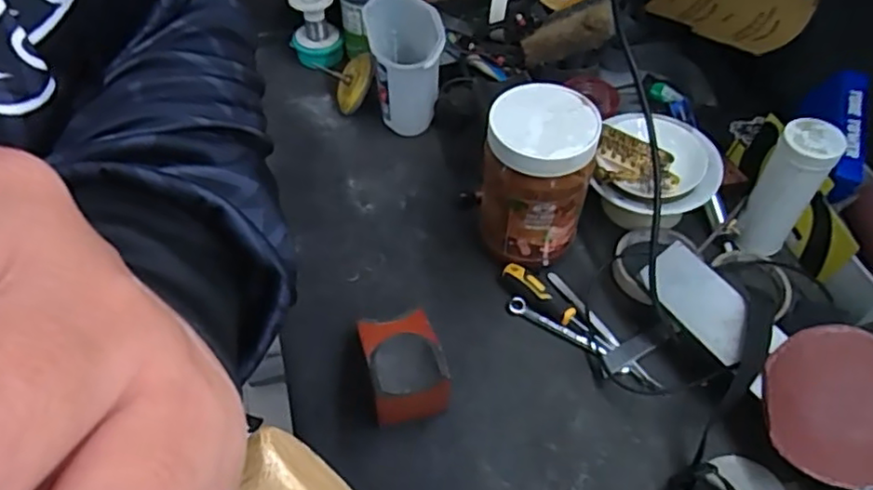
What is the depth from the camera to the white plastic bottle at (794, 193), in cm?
58.8
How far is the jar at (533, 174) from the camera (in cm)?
58.8
